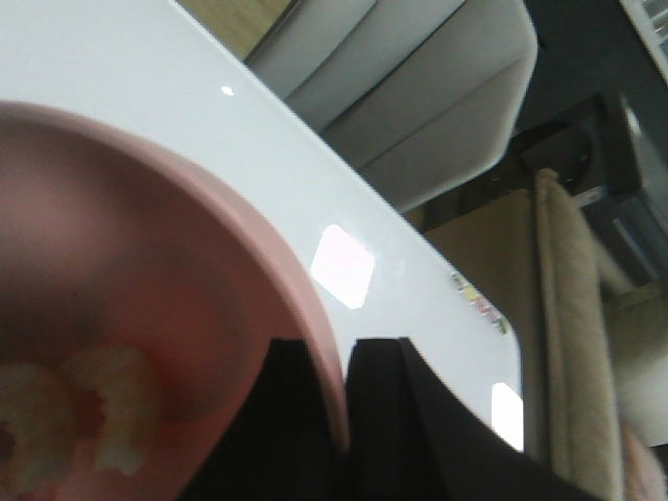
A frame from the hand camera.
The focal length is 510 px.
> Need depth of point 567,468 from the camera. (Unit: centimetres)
about 95.2 centimetres
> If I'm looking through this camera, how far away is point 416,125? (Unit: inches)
about 41.3 inches
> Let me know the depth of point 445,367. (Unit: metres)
about 0.644 metres
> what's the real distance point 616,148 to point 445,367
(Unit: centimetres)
about 145.7 centimetres
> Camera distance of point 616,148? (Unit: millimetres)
about 1753 millimetres
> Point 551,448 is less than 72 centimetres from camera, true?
no
